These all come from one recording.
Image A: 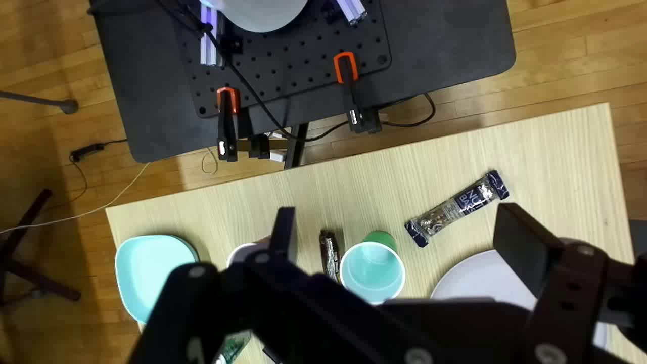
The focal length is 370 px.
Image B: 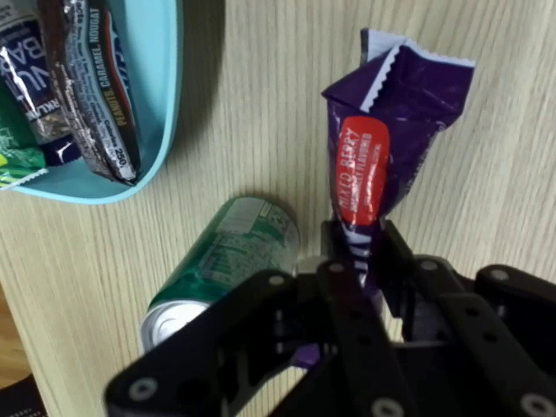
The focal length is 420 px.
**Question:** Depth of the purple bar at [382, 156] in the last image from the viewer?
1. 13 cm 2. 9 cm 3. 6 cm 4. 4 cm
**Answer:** 1

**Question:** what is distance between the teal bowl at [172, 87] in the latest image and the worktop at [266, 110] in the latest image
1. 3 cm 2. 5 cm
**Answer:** 2

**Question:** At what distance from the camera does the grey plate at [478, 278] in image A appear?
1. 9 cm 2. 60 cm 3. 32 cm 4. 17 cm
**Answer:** 2

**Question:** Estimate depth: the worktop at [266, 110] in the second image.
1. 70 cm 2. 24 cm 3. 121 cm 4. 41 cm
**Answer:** 2

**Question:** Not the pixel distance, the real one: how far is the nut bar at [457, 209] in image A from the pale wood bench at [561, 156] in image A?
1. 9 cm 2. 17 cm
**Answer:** 2

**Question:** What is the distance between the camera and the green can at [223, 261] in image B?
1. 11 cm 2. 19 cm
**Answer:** 2

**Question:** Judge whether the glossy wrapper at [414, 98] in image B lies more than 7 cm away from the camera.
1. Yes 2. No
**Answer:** 1

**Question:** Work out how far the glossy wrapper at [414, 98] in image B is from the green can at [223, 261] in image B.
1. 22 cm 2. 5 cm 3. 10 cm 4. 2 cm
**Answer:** 3

